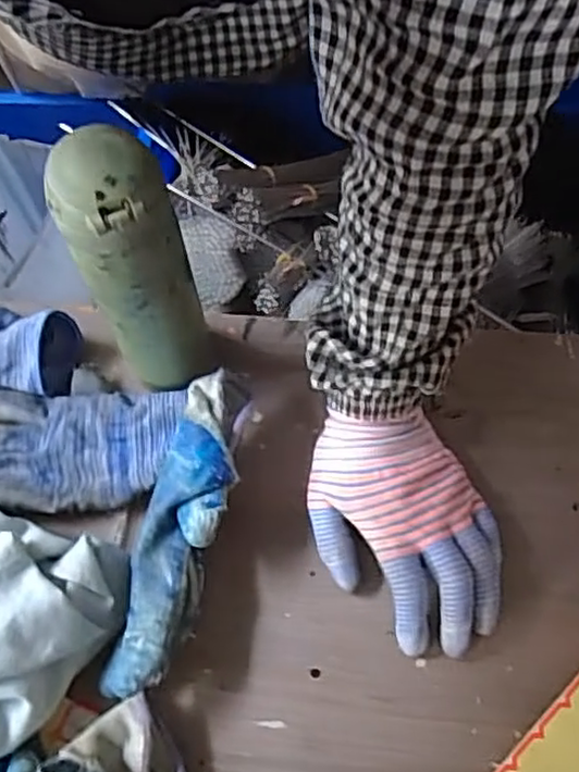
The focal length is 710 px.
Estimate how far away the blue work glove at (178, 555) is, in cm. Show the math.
Edge pixels: (223, 368), (120, 701)
Physical span ≈ 23.1 cm
Span in the image = √((223 - 120)² + (701 - 368)²) = 349 px
Distance = focal length · physical span / span in the image = 710 · 23.1 / 349 = 47.0 cm
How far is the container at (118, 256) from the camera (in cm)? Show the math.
Edge pixels: (75, 128), (197, 378)
Physical span ≈ 17.5 cm
Span in the image = √((197 - 75)² + (378 - 128)²) = 278 px
Distance = focal length · physical span / span in the image = 710 · 17.5 / 278 = 44.7 cm
